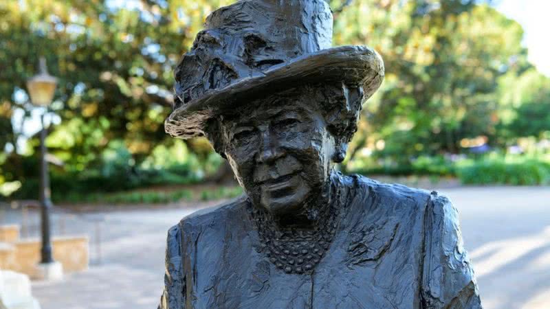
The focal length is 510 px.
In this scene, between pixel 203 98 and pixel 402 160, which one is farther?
pixel 402 160

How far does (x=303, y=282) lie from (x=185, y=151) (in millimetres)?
24473

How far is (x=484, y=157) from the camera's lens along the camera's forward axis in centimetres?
2836

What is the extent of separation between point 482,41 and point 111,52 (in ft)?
43.8

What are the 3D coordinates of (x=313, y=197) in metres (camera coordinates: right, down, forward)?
(0.11, 0.12, 1.49)

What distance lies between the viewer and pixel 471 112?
24.9m

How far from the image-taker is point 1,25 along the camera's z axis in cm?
1484

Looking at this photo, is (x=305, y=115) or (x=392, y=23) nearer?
(x=305, y=115)

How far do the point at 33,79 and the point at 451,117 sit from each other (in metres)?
19.7

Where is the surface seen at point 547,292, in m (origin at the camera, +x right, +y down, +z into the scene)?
(2.90, 1.48, 5.46)

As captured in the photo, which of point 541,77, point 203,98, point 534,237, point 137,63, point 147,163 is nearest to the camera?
point 203,98

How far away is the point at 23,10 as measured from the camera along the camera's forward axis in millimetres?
14195

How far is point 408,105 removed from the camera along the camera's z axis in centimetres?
2264

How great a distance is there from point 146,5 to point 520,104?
2675 cm

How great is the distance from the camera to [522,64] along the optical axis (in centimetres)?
3509

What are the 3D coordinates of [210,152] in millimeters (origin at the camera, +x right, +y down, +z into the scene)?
(-2888, -107, 22797)

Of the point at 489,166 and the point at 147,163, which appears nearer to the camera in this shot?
the point at 489,166

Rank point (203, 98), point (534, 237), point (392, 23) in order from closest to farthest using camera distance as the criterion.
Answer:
point (203, 98)
point (534, 237)
point (392, 23)

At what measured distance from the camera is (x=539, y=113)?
110 feet

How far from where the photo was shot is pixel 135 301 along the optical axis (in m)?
6.22

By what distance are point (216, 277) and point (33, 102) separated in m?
7.81

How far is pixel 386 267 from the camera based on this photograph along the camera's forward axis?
1438 mm

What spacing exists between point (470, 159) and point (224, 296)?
98.6ft
